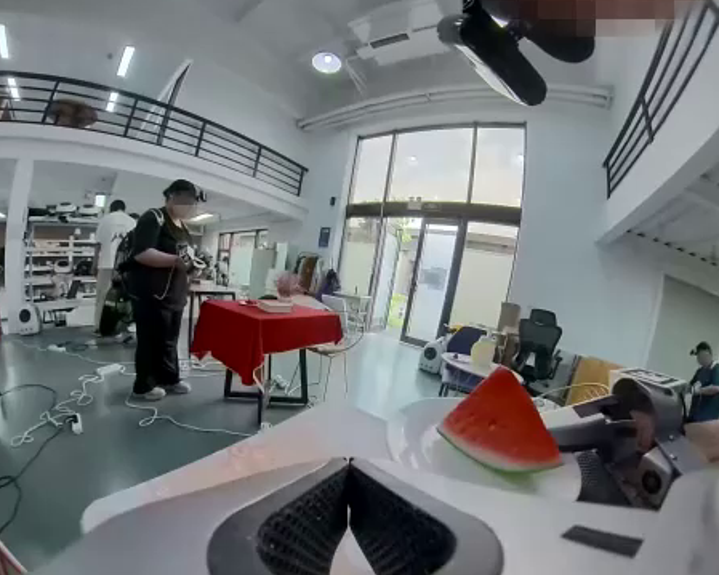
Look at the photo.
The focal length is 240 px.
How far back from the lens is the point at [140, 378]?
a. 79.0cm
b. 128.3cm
b
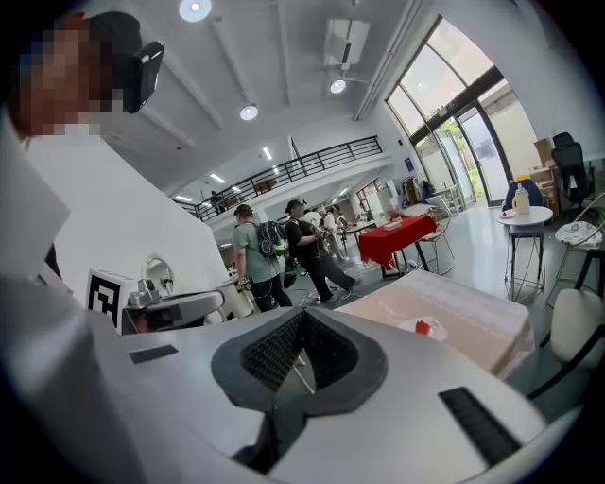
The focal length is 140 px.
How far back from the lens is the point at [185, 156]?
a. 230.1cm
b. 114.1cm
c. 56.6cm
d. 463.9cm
d
